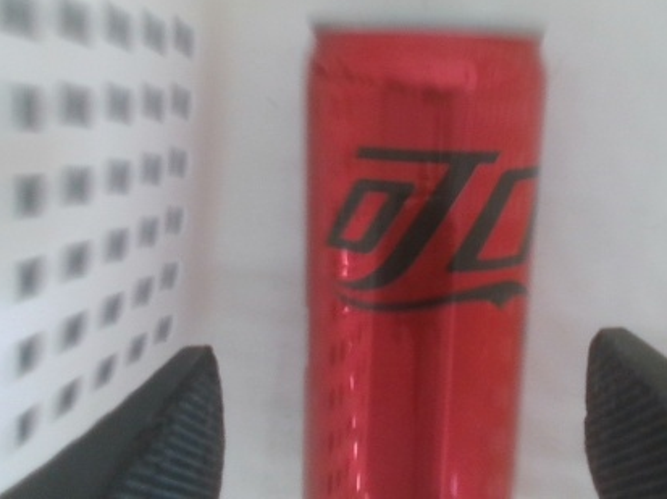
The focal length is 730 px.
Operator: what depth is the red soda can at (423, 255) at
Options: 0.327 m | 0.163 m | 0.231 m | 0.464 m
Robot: 0.163 m
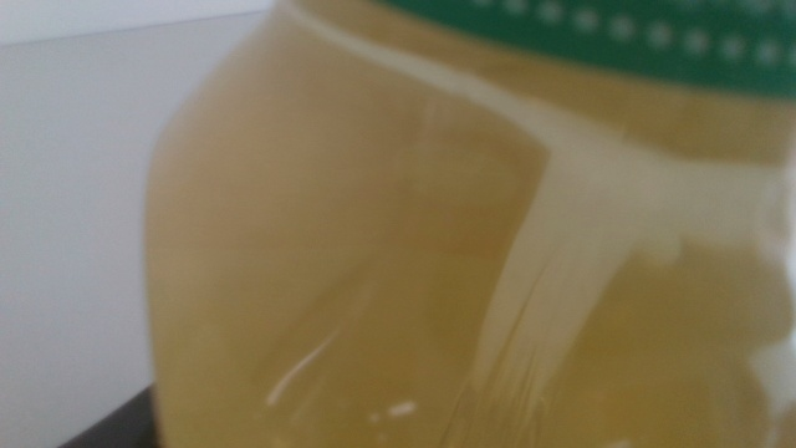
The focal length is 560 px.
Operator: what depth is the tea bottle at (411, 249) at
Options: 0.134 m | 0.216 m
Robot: 0.216 m
